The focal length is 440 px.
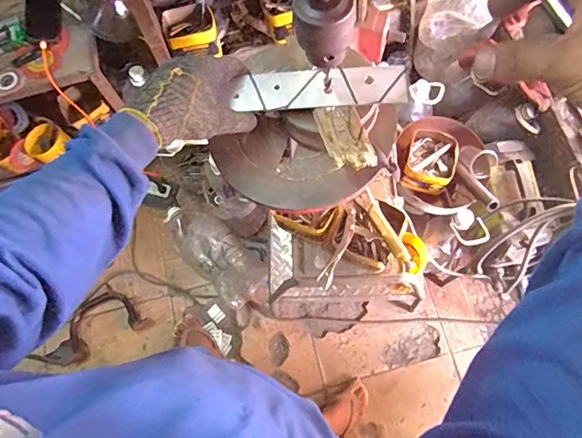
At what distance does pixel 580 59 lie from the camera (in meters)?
0.207

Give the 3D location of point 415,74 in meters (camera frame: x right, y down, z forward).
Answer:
(0.374, -0.431, 1.286)

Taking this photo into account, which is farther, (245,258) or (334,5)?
(245,258)

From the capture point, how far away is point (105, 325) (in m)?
1.364

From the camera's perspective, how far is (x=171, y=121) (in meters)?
0.460

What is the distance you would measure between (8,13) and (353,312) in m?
1.276

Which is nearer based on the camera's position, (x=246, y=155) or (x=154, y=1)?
(x=246, y=155)

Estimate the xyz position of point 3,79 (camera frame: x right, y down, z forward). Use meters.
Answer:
(-0.695, -0.338, 1.115)

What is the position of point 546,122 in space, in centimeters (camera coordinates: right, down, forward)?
(62.1, -23.4, 102.4)

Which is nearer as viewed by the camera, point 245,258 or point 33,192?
point 33,192

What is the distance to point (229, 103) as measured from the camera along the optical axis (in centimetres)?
51.5

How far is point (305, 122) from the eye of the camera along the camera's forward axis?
511 millimetres

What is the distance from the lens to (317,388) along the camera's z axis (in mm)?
1287

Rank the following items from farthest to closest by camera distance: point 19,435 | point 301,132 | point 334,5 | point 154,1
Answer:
point 154,1
point 301,132
point 334,5
point 19,435

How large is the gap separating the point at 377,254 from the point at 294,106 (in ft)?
1.314

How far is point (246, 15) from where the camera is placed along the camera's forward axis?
3.647ft

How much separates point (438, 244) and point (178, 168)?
838 mm

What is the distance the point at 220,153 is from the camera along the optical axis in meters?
0.586

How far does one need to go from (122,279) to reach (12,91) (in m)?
0.598

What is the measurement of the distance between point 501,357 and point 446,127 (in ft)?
2.833

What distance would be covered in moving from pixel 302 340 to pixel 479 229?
61.9 centimetres

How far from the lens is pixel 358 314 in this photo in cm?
135.9

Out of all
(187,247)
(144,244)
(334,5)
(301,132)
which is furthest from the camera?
(144,244)
